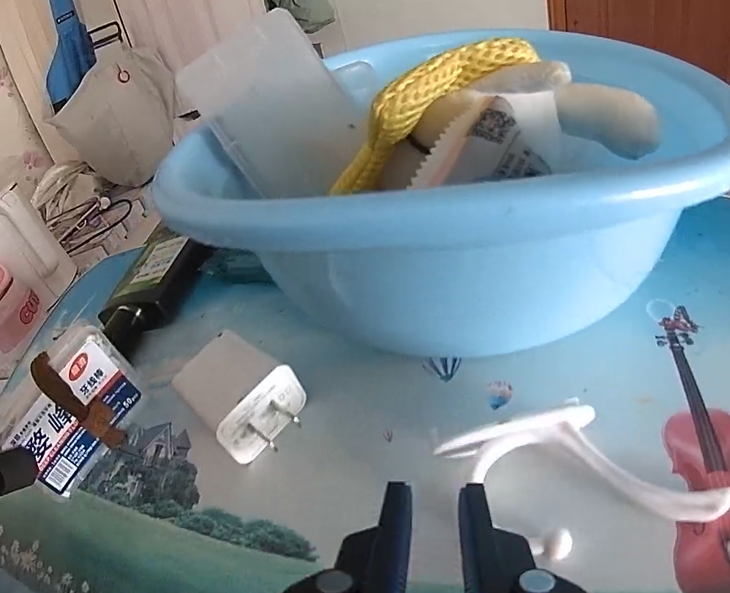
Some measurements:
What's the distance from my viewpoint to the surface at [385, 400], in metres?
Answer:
Around 0.168 m
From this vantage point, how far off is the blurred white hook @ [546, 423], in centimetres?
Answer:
Around 14.0 cm
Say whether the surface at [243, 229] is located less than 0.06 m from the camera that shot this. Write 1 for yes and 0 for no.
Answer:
0
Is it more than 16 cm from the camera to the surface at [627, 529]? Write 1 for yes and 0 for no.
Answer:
0
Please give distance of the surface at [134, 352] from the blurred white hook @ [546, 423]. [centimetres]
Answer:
Around 22.6 cm
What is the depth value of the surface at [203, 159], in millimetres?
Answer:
Around 188 mm
